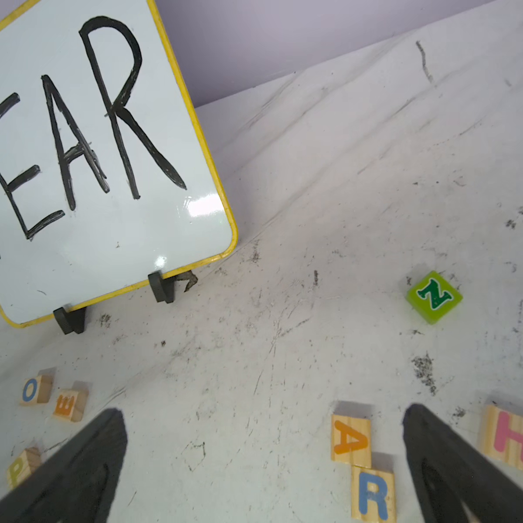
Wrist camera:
<question>what is distance of the block at (350, 441) to the camera
Roughly is fine.</question>
<answer>Approximately 22 cm.</answer>
<question>what correction lines the end effector up with the block at (350, 441)? horizontal and vertical
Roughly is fine.</question>
<answer>7 cm right and 13 cm down.</answer>
